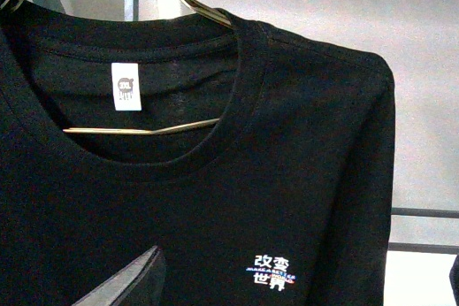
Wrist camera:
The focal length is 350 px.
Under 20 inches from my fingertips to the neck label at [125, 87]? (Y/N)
Y

